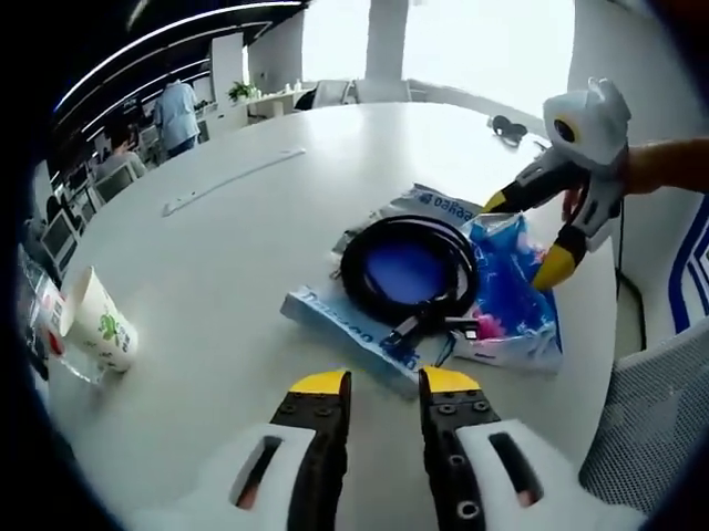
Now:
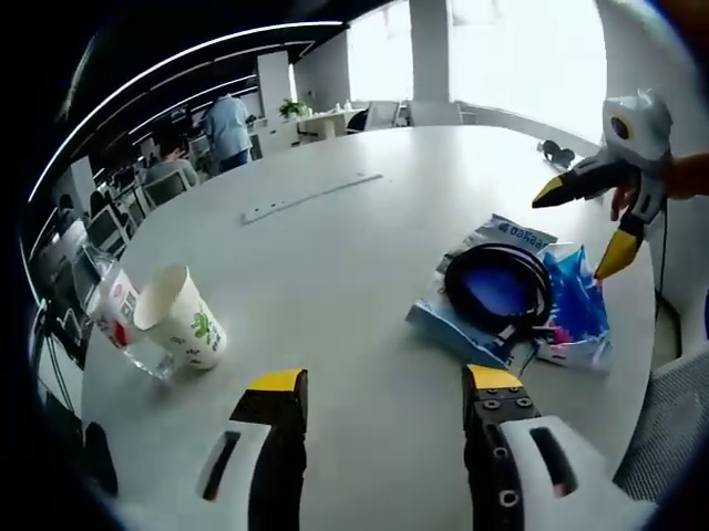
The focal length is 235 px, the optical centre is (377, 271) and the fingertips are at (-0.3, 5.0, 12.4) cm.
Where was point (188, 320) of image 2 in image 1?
[95, 323]
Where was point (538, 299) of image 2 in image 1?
[460, 280]
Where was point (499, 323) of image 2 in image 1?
[401, 313]
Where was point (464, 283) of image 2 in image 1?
[365, 264]
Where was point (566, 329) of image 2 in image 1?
[497, 318]
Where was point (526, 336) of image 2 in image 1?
[439, 329]
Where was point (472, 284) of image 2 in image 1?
[375, 265]
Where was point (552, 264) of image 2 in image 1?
[482, 239]
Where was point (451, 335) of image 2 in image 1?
[331, 330]
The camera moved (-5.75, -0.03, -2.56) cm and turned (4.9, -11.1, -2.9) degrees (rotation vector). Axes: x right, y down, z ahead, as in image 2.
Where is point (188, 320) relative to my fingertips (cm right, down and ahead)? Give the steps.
In image 1: (95, 323)
Lens distortion: too large to triangulate
Depth by eye ≈ 13.3 cm
Right of the camera ≈ -14.4 cm
Down from the camera ≈ 3.7 cm
From the fingertips = (right, down, depth) - fingertips = (-14.4, 3.7, 13.3) - (-0.3, 5.0, 12.4) = (-14.1, -1.3, 0.9) cm
Would the fingertips close on that exact spot? no
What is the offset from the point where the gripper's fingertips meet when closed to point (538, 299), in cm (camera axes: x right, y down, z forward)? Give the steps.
In image 1: (460, 280)
Lens distortion: too large to triangulate
Depth by eye ≈ 18.3 cm
Right of the camera ≈ 15.3 cm
Down from the camera ≈ 2.6 cm
From the fingertips = (right, down, depth) - fingertips = (15.3, 2.6, 18.3) - (-0.3, 5.0, 12.4) = (15.6, -2.4, 5.9) cm
Would the fingertips close on that exact spot? no
